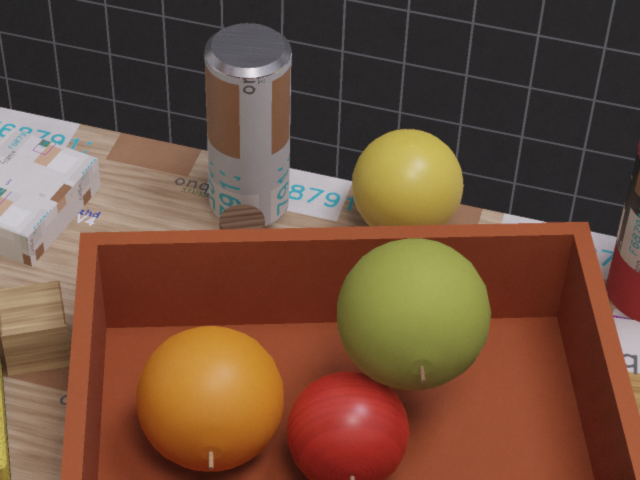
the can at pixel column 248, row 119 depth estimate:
91.7 centimetres.
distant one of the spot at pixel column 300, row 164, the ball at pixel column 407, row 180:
The spot at pixel column 300, row 164.
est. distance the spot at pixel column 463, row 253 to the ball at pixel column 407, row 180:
7.1 centimetres.
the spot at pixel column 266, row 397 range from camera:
80.2 centimetres.
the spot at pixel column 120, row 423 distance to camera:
86.4 centimetres.
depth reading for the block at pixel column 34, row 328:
87.0 centimetres.
